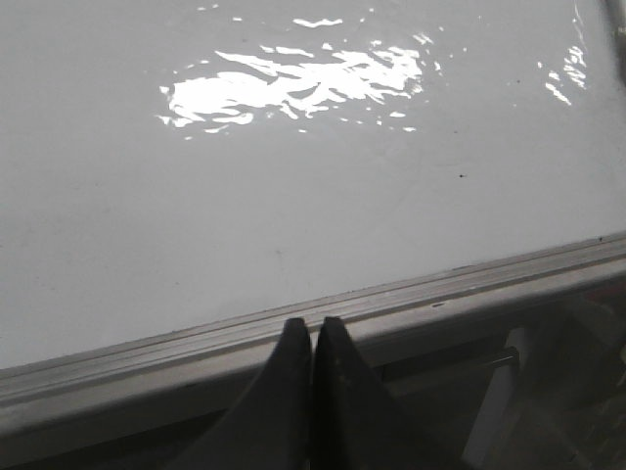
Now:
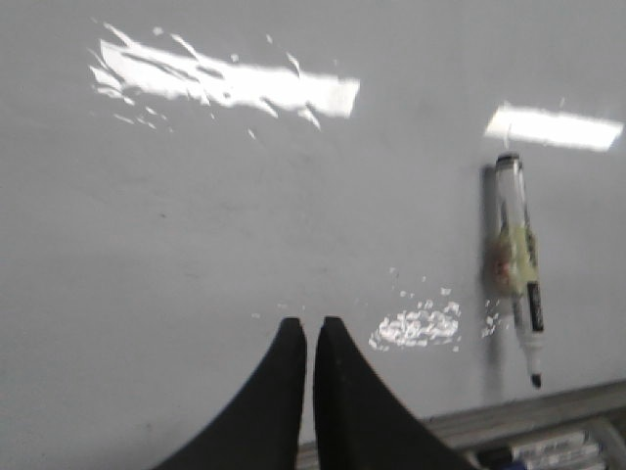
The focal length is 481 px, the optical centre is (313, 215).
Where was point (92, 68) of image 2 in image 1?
out of view
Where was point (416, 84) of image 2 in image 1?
out of view
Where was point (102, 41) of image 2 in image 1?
out of view
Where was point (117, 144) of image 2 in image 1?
out of view
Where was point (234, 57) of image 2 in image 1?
out of view
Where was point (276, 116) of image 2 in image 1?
out of view
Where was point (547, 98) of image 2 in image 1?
out of view
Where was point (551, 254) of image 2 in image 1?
out of view
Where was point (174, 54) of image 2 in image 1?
out of view
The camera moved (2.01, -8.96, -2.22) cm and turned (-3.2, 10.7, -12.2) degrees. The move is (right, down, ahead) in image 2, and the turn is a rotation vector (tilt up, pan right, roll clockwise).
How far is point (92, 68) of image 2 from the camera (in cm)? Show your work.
In image 1: out of view, so can't triangulate
Estimated depth ≈ 19.8 cm
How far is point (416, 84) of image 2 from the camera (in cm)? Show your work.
In image 1: out of view, so can't triangulate
Estimated depth ≈ 26.9 cm
